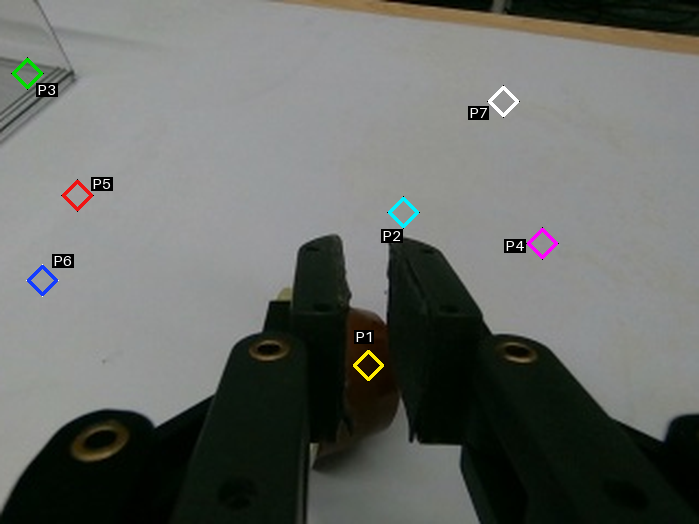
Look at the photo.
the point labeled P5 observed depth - 232 millimetres
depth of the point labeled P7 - 271 millimetres
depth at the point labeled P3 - 292 millimetres
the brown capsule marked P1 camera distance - 130 millimetres
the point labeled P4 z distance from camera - 210 millimetres
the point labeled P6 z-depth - 201 millimetres
